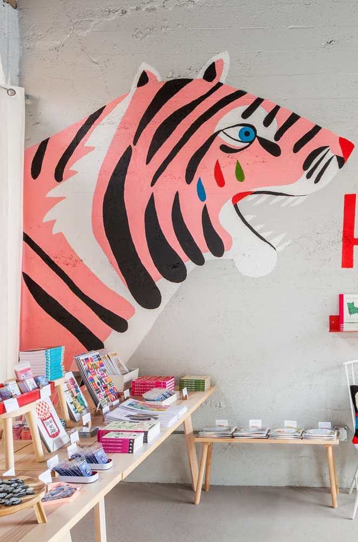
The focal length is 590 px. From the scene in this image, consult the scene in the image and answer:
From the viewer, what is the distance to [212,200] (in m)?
4.40

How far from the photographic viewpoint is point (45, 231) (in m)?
4.58

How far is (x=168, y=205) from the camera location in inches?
175

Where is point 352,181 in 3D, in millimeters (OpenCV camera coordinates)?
(1256, -645, 4281)

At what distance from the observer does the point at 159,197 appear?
4461 millimetres

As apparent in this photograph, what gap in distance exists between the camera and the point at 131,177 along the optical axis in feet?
14.7

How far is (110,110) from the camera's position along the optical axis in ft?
14.8

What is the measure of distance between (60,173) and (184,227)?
41.5 inches

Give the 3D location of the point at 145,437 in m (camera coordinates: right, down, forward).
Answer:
(-0.16, 0.79, 2.82)

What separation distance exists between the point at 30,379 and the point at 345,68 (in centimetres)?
316

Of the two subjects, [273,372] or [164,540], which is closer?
[164,540]

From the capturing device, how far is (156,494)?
4160mm

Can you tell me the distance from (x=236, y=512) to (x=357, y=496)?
77 centimetres

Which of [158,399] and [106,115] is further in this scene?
[106,115]

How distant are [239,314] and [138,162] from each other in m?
1.38

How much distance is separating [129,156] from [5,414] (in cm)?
259

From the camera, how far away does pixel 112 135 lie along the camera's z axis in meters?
4.51

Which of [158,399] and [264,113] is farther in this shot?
[264,113]

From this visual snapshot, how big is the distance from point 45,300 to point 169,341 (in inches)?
39.7

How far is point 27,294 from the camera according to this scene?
15.0 ft

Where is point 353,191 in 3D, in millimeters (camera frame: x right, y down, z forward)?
(1265, -579, 4285)
